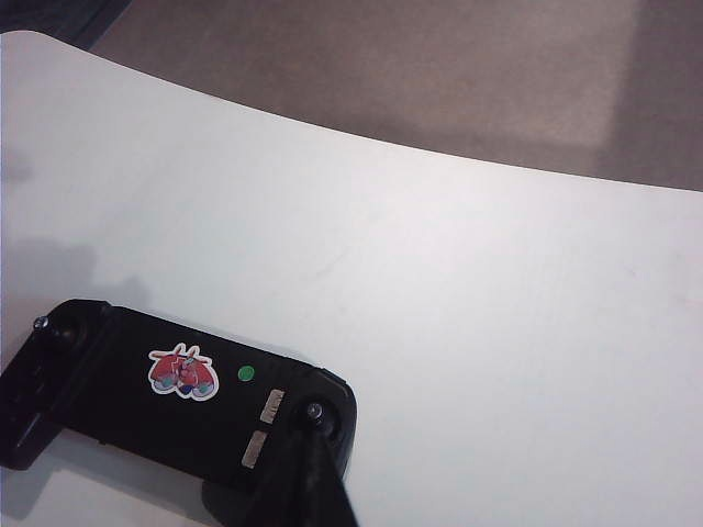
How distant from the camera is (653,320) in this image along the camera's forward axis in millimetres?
339

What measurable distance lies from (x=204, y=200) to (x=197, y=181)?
2.0cm

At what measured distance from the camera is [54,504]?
12.16 inches

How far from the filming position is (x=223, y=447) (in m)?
0.287

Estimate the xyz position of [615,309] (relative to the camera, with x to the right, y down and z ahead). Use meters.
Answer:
(0.177, 0.032, 0.344)

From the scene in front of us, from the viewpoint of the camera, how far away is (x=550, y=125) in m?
1.429

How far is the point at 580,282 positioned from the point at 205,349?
0.260m

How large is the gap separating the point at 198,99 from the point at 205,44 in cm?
138.0

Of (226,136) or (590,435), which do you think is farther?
(226,136)

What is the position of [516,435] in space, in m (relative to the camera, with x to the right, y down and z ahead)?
(0.099, 0.108, 0.313)

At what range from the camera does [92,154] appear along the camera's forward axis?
0.428 metres

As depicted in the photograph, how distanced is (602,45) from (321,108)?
891 mm

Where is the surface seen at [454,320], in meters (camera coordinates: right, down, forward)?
(0.067, 0.040, 0.347)

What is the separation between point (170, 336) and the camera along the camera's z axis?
0.324 m

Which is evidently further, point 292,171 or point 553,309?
point 292,171

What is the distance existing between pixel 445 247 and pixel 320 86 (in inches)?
51.14

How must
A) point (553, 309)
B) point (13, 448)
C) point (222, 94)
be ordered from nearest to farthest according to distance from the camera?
point (13, 448)
point (553, 309)
point (222, 94)

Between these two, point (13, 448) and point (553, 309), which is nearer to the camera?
point (13, 448)

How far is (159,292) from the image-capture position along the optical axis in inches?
14.49

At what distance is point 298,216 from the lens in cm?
39.0

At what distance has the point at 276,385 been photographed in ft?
1.001

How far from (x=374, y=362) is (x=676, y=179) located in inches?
52.22

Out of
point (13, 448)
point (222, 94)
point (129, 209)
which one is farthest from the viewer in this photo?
point (222, 94)
